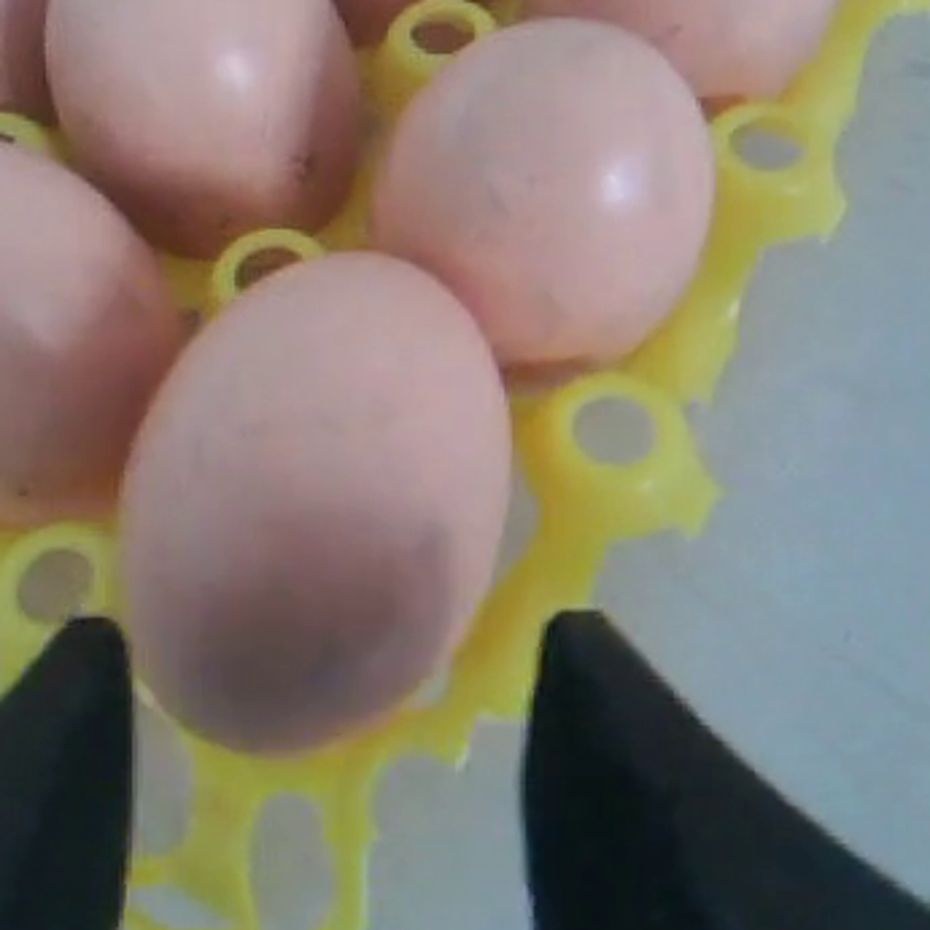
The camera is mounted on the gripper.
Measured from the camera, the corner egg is 12.3 cm away.
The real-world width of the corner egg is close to 3.9 cm.
